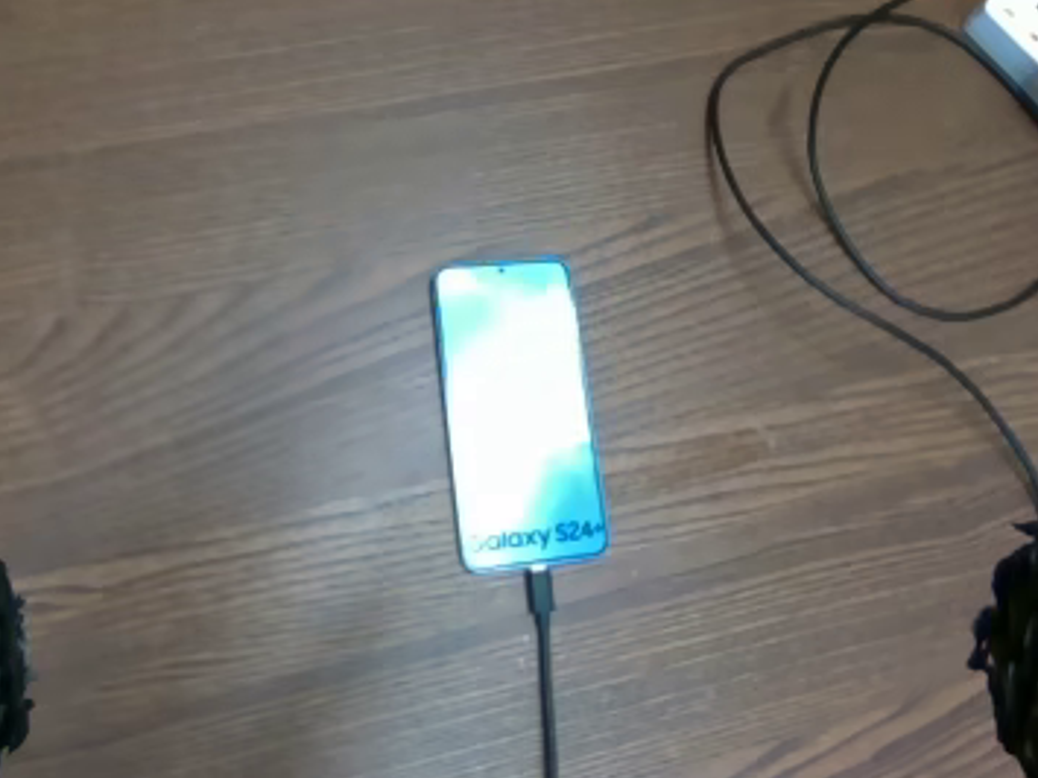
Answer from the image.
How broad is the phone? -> Measured across, the phone comes to 3.0 inches.
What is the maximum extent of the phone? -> The longest visible dimension of the phone is 6.1 inches.
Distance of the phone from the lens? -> The picture puts the phone at a depth of 19.4 inches.
